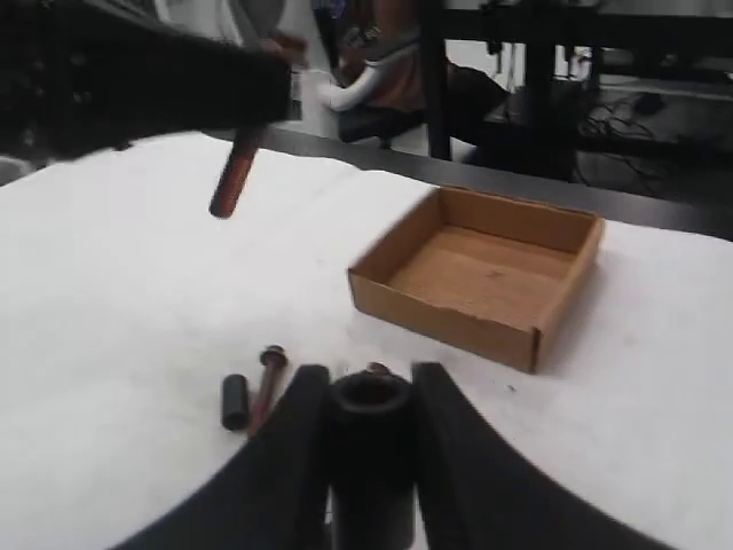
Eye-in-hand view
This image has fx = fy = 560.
range offset point [346, 21] behind point [495, 407] = 123.1 cm.
point [598, 290] rearward offset from the black sleeve @ [370, 454] = 34.6 cm.
distance point [598, 290] to the black sleeve @ [370, 454] = 39.2 cm.
